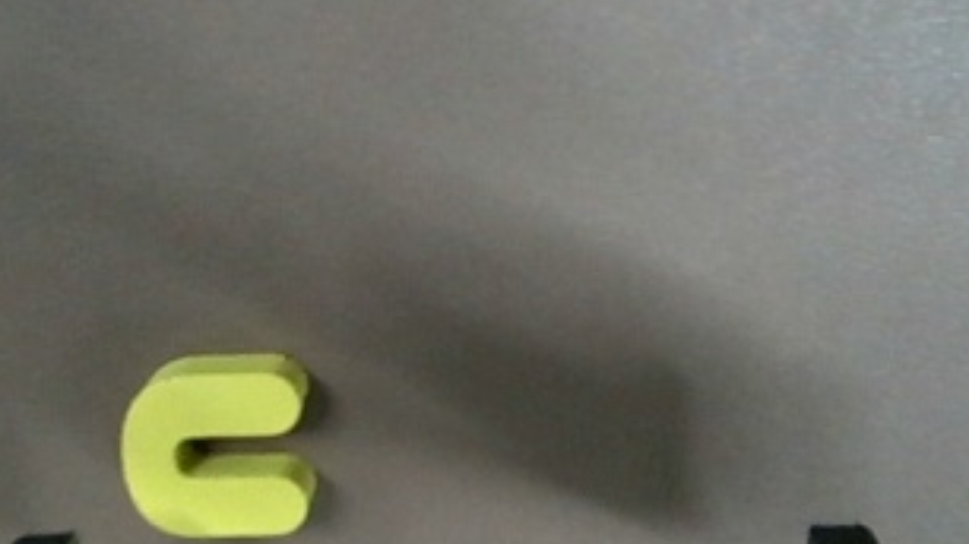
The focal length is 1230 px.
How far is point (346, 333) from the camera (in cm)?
16.7
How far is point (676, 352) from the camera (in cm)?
16.8
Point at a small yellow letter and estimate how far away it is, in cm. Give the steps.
Pixel: (156, 453)
Edges: (220, 355), (220, 539)
Span in the image = 539 − 355 = 184 px
Actual span ≈ 2.5 cm
Distance from the camera = focal length × actual span / span in the image = 1230 × 2.5 / 184 = 16.7 cm
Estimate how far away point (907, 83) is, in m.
0.163
